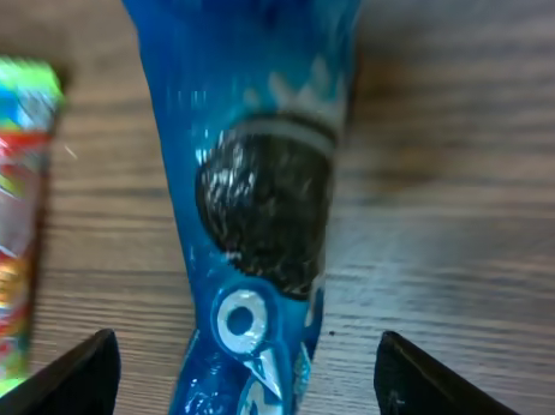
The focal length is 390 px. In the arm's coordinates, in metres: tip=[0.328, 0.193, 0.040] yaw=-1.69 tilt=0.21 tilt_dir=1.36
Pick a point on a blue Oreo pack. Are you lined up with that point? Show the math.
Blue Oreo pack: pixel (260, 198)
Spot straight below the gripper: (244, 351)
Offset right in the image ≈ 0.003 m
Offset up in the image ≈ 0.038 m
Image right, in the arm's axes = (cos(yaw), sin(yaw)) = (cos(-1.69), sin(-1.69)) = (-0.119, -0.993)
Image up, in the arm's axes = (-sin(yaw), cos(yaw)) = (0.993, -0.119)
Move = offset right × image right + offset up × image up = 0.003 × (-0.119, -0.993) + 0.038 × (0.993, -0.119) = (0.037, -0.008) m
Target = tip + move = (0.328, 0.193) + (0.037, -0.008) = (0.365, 0.185) m
Length of the move = √(0.037² + (-0.008)²) = 0.038 m
Lined up (within 0.02 m)? 0.038 ≥ 0.02, so no
